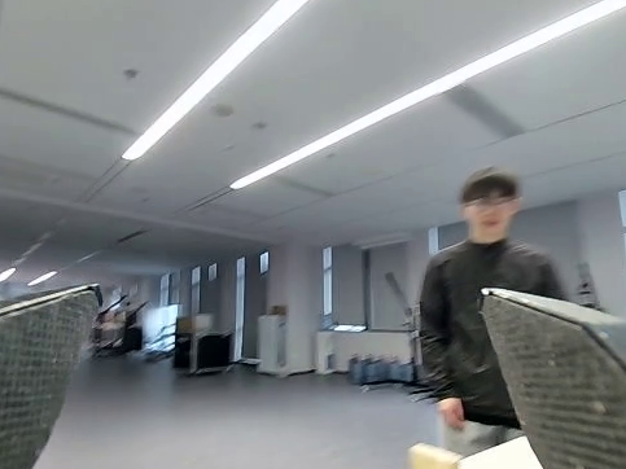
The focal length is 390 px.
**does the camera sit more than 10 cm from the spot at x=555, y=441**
No.

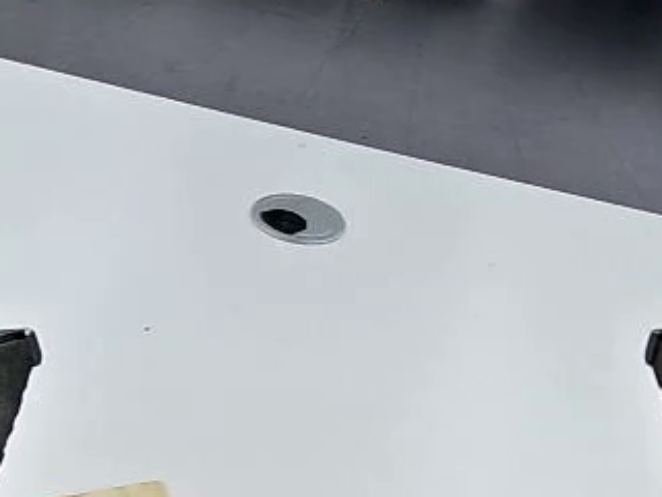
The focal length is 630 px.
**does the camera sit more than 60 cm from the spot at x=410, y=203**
No.

